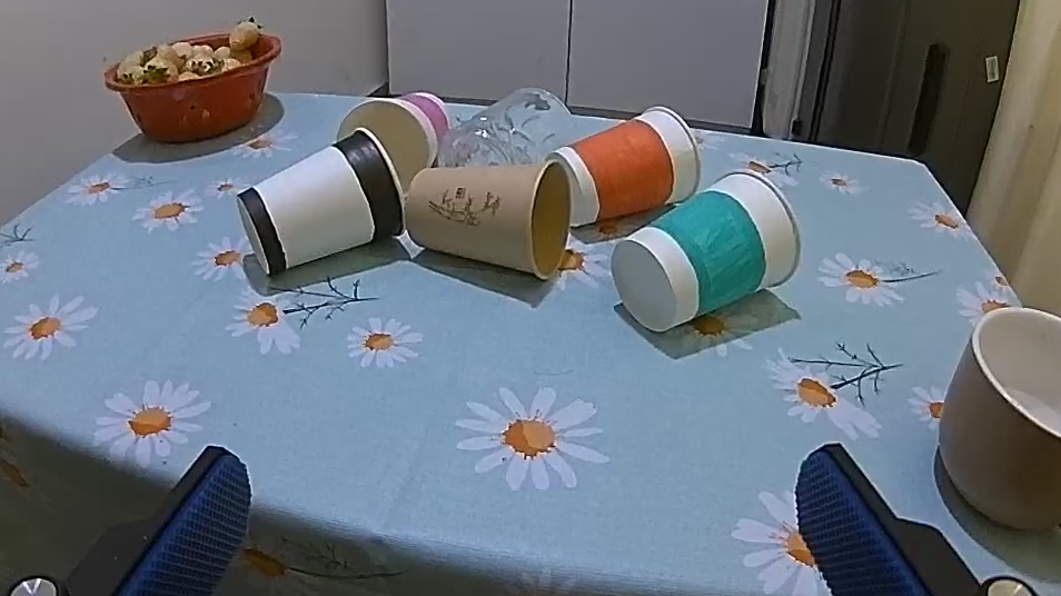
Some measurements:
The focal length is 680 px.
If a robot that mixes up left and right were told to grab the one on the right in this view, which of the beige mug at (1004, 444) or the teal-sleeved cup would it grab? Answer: the teal-sleeved cup
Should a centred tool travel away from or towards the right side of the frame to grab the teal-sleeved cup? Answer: towards
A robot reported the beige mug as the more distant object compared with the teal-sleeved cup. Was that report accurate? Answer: no
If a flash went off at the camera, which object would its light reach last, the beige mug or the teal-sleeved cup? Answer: the teal-sleeved cup
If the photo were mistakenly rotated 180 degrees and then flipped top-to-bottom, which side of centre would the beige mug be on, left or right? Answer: left
